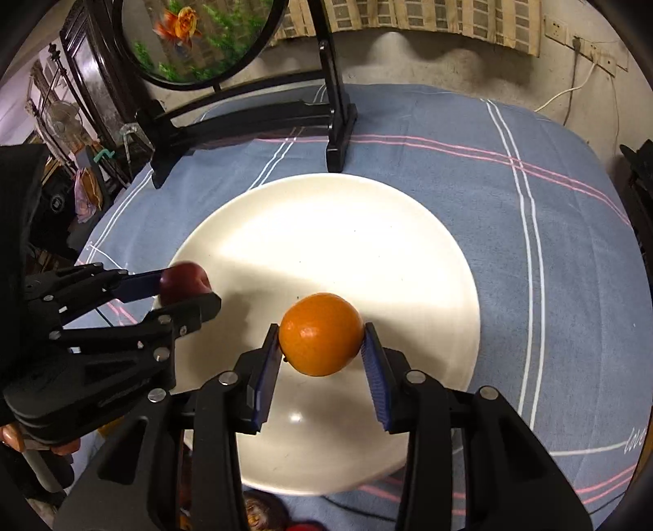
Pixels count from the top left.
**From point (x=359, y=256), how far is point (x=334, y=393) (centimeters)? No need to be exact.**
11 cm

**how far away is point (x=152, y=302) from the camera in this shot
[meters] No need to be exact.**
0.23 m

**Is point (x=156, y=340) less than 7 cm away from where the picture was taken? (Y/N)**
N

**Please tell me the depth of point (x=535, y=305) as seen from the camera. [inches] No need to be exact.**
6 in

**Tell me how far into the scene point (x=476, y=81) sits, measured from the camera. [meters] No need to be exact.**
0.56 m

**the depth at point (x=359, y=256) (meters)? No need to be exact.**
0.20 m

